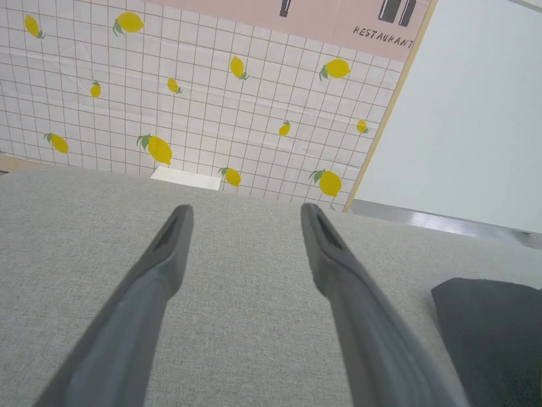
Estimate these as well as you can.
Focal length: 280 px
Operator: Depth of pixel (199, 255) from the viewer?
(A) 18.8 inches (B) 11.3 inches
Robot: B
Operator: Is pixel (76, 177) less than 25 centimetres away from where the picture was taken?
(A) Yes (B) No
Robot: B
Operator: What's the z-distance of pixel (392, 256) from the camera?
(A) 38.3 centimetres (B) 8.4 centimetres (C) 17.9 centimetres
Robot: A
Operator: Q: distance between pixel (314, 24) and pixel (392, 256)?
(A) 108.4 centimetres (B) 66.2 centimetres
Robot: B
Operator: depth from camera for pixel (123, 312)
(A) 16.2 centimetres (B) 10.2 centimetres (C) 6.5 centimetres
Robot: C
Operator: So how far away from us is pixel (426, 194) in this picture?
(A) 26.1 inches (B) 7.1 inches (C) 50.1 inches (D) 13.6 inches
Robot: C
